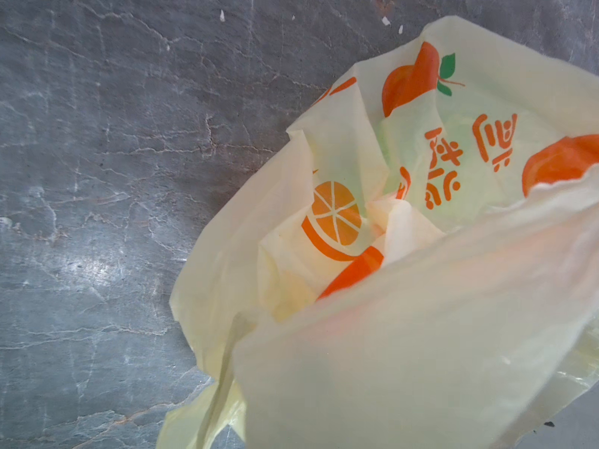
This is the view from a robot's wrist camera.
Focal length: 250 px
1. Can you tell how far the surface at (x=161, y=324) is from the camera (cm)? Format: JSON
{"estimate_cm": 17.0}
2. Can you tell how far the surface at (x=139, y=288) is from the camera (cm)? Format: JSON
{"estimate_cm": 15.7}
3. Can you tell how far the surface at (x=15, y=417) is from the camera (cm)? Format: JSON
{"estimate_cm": 15.3}
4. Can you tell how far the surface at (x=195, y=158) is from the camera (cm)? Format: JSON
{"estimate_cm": 14.7}
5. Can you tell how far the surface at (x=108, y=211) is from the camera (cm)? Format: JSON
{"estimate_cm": 13.8}
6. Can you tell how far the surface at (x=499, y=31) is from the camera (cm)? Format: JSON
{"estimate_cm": 21.0}
